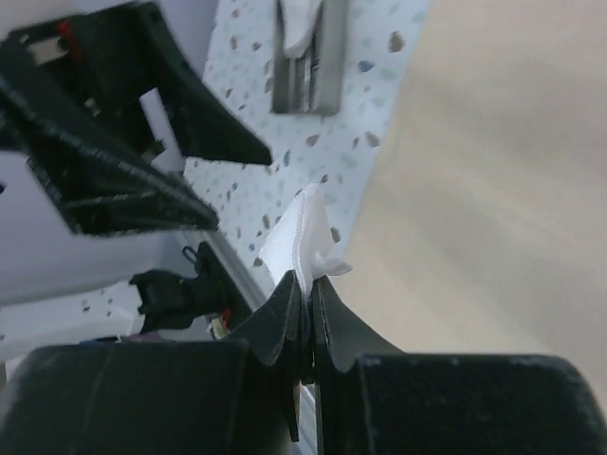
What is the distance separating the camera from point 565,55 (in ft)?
0.784

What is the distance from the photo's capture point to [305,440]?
0.488 m

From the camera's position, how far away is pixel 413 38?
32.2cm

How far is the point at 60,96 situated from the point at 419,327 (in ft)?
1.044

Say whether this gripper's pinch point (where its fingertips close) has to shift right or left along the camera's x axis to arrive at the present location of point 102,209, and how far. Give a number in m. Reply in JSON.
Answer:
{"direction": "left", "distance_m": 0.115}

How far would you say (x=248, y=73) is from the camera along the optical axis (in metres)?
0.520

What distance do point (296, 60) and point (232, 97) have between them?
166 mm

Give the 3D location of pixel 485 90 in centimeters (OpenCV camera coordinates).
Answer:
(13.1, -10.8, 27.9)

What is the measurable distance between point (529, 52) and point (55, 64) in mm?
295

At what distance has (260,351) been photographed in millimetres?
72

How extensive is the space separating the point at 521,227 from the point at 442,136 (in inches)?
3.80

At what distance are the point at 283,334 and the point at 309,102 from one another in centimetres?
36.9

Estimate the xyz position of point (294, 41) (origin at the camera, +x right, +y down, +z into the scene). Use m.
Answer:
(-0.018, -0.207, 0.400)

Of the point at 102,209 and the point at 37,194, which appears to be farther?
the point at 37,194

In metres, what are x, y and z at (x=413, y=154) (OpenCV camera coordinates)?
(0.092, -0.070, 0.333)

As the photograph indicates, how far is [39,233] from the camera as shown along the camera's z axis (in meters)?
0.689

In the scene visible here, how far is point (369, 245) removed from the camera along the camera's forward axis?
0.384m

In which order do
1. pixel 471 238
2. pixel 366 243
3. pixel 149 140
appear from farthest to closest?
pixel 366 243
pixel 471 238
pixel 149 140

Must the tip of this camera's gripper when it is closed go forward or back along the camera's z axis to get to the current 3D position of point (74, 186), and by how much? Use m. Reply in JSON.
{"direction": "forward", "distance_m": 0.047}

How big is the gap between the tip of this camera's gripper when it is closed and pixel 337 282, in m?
0.280

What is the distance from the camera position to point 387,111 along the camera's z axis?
351 millimetres

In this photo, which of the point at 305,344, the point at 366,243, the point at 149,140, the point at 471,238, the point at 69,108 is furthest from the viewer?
the point at 366,243

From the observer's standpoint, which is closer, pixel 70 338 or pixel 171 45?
pixel 171 45

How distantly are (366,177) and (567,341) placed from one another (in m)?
0.218

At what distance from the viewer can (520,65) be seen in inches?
10.22

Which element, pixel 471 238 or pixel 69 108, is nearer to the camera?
pixel 69 108

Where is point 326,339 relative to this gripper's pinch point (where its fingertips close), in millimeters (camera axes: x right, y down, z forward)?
(5, 5, -70)
